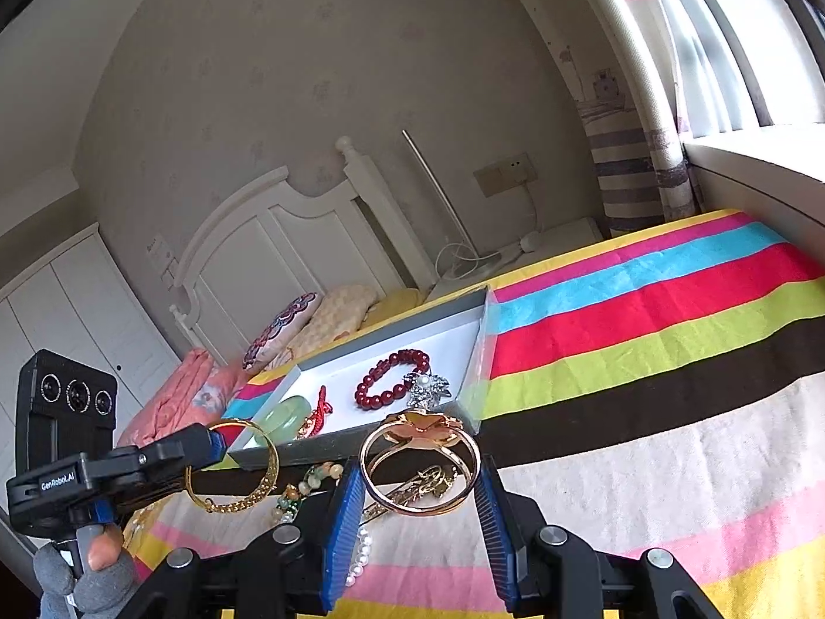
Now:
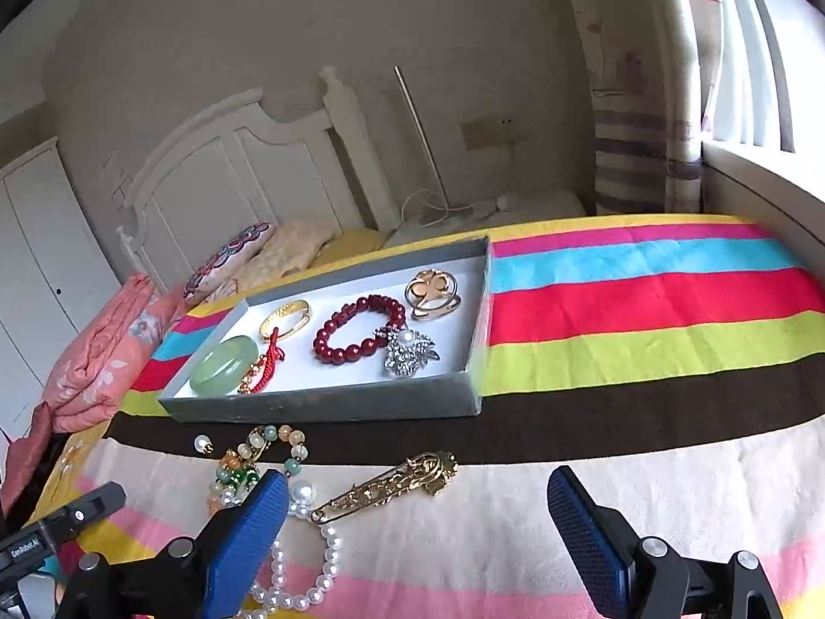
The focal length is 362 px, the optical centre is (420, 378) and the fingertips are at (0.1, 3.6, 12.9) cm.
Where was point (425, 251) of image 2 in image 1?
[443, 305]
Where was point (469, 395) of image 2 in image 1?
[467, 420]
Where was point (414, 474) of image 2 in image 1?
[425, 483]
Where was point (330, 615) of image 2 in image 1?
[358, 594]
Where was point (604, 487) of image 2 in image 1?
[572, 478]
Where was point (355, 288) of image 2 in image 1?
[391, 345]
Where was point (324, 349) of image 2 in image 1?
[363, 399]
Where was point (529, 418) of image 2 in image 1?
[516, 431]
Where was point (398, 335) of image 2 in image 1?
[418, 380]
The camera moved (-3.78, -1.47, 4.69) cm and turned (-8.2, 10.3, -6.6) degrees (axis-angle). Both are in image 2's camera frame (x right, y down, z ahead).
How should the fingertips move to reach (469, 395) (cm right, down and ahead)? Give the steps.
Same point in image 1: (467, 420)
Lens distortion: small
Without the rotation = (467, 420) rotated by (8.2, -10.3, 6.6) degrees = (399, 369)
Parallax in x = 399 - 469 = -70 px
Pixels from centre = 399 - 420 = -21 px
Depth = (focal length * move right - pixels from centre * move ahead) / parallax = (362 * (-3.78) - (-21) * 4.69) / (-70) = (-1368.36 - (-98.49)) / (-70) = -1269.87 / (-70) = 18.1 cm
Right of the camera = (x - centre x) * depth / focal length = (469 - 420) * 18.1 / 362 = 2.5 cm
Down from the camera = (y - centre y) * depth / focal length = (395 - 378) * 18.1 / 362 = 0.9 cm
From the fingertips = (right, down, depth) - fingertips = (2.5, 0.9, 18.1) - (0.1, 3.6, 12.9) = (2.4, -2.7, 5.2) cm
Would the fingertips close on that exact spot? no
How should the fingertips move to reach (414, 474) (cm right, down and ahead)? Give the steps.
Same point in image 1: (425, 483)
Lens distortion: small
Without the rotation = (425, 483) rotated by (8.2, -10.3, 6.6) degrees = (351, 426)
Parallax in x = 351 - 414 = -63 px
Pixels from centre = 351 - 420 = -69 px
Depth = (focal length * move right - pixels from centre * move ahead) / parallax = (362 * (-3.78) - (-69) * 4.69) / (-63) = (-1368.36 - (-323.61)) / (-63) = -1044.75 / (-63) = 16.6 cm
Right of the camera = (x - centre x) * depth / focal length = (414 - 420) * 16.6 / 362 = -0.3 cm
Down from the camera = (y - centre y) * depth / focal length = (474 - 378) * 16.6 / 362 = 4.4 cm
From the fingertips = (right, down, depth) - fingertips = (-0.3, 4.4, 16.6) - (0.1, 3.6, 12.9) = (-0.4, 0.8, 3.7) cm
Would the fingertips close on that exact spot? no
